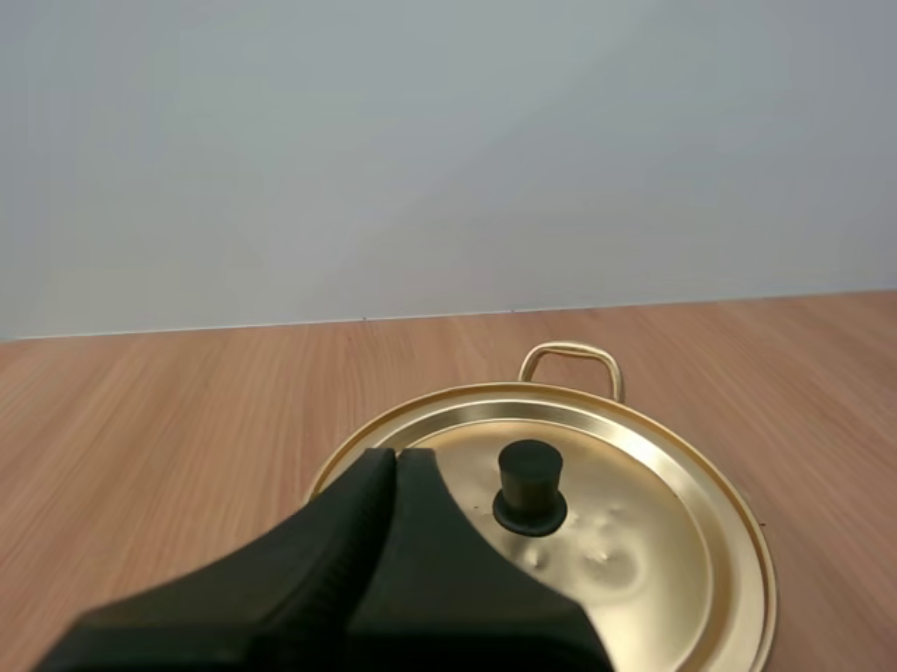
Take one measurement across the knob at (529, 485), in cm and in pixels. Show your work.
Physical size ≈ 3.3 cm
Opposite edges: (529, 440), (529, 536)
Apparent size = 536 - 440 = 96 px
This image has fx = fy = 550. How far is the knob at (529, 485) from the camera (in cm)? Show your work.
Depth = focal length × physical size / apparent size = 550 × 3.3 / 96 = 18.9 cm
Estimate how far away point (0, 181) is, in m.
0.41
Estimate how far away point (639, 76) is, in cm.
42.8
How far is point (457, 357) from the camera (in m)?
0.45
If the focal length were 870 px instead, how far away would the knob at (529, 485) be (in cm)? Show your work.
Depth = focal length × physical size / apparent size = 870 × 3.3 / 96 = 29.9 cm
